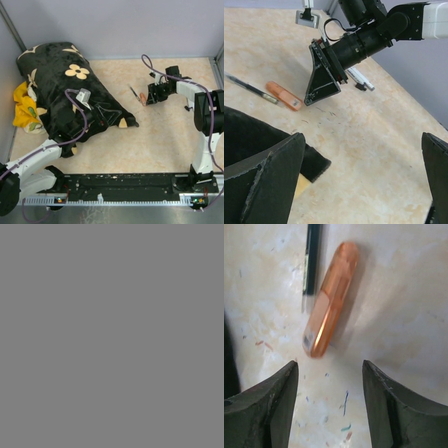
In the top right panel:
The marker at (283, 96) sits 31.8 cm from the gripper's fingertips.
